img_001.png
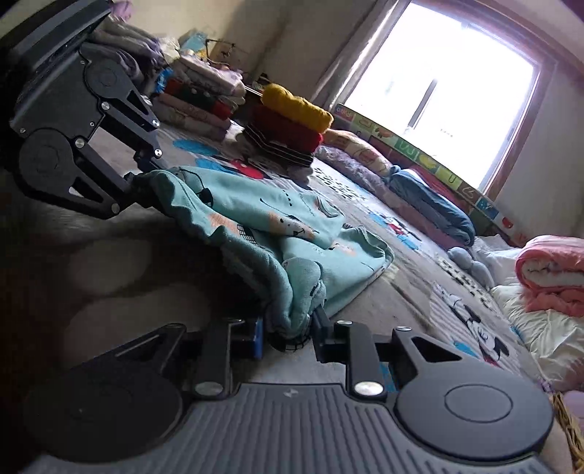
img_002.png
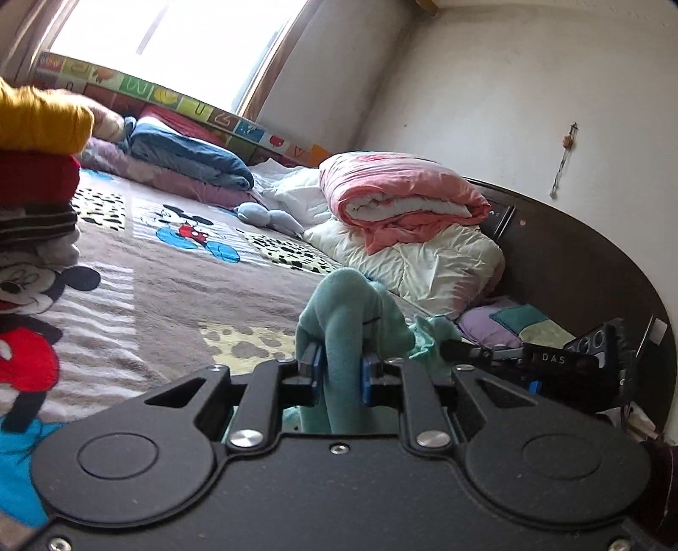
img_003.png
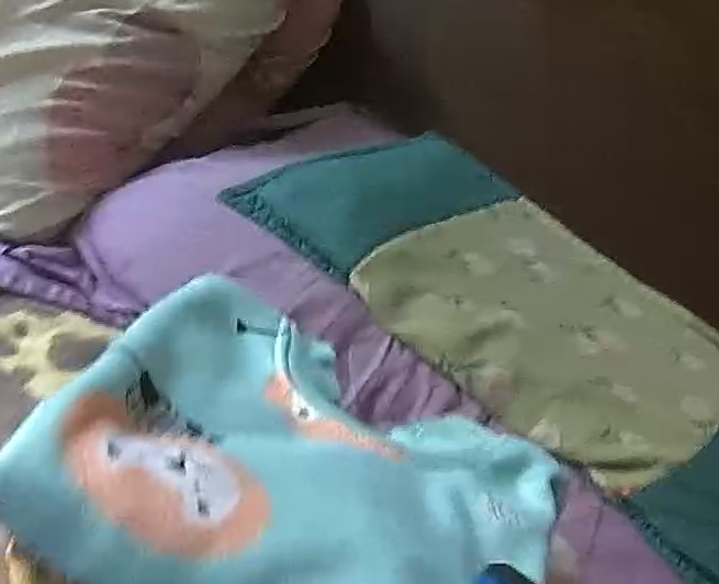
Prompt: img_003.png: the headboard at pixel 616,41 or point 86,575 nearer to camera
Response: Pretty sure it's point 86,575.

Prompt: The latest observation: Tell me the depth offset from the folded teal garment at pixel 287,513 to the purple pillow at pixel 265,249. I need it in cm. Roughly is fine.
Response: Roughly 31 cm farther from the camera.

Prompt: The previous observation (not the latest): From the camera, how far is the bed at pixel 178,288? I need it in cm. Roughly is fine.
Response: 38 cm.

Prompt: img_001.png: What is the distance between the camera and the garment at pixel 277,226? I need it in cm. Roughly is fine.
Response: That's 20 cm.

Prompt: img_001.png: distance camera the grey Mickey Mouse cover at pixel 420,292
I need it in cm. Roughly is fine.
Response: It's roughly 43 cm from the lens.

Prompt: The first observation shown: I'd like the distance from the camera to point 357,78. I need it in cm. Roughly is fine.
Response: It's about 171 cm away.

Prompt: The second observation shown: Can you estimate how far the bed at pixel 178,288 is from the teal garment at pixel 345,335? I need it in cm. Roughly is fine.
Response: roughly 34 cm

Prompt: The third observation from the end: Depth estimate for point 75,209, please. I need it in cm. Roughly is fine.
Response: Close to 12 cm.

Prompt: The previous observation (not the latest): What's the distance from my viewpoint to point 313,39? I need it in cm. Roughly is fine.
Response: Roughly 151 cm from the viewpoint.

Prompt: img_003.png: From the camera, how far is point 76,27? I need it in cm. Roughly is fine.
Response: The camera is 56 cm from point 76,27.

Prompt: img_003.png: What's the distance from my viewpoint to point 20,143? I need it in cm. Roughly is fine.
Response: Its depth is about 51 cm.

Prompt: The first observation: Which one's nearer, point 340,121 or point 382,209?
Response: The closer one is point 382,209.

